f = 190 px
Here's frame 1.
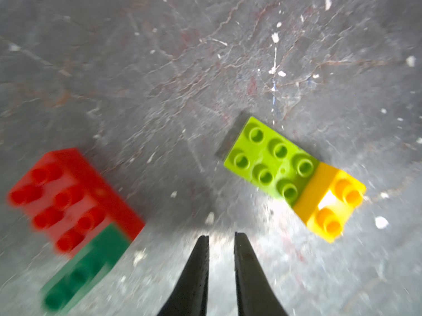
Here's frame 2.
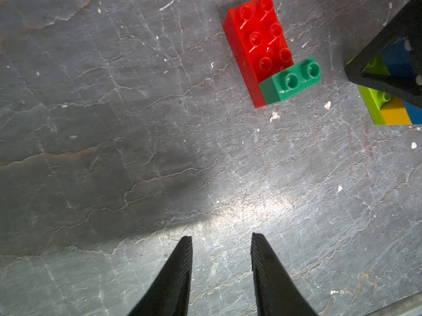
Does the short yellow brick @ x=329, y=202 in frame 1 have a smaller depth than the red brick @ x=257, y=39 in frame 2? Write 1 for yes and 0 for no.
1
